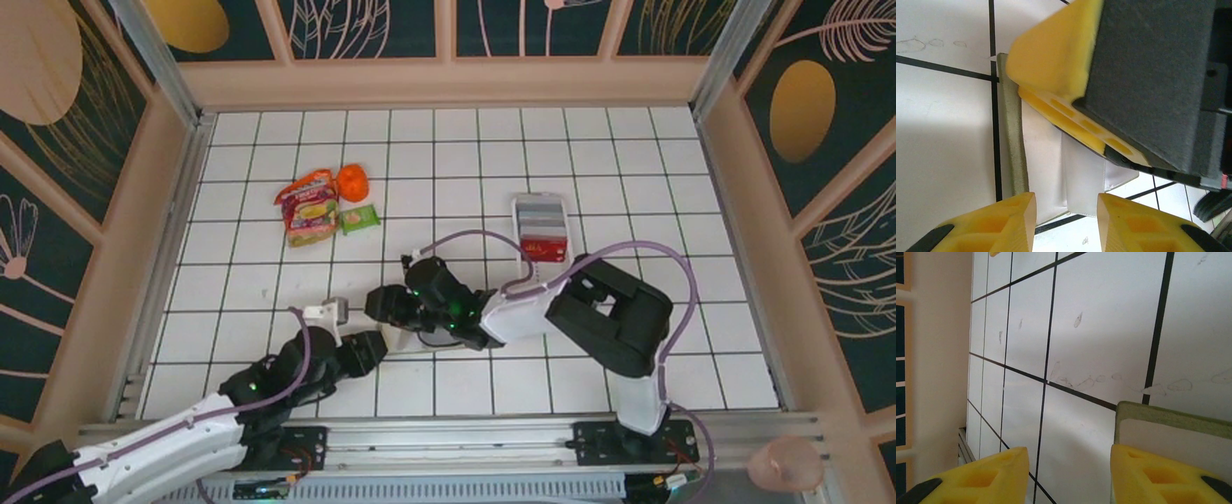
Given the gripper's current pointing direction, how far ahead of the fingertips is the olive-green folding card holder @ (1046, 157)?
5.2 centimetres
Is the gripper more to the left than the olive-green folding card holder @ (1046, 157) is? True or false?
false
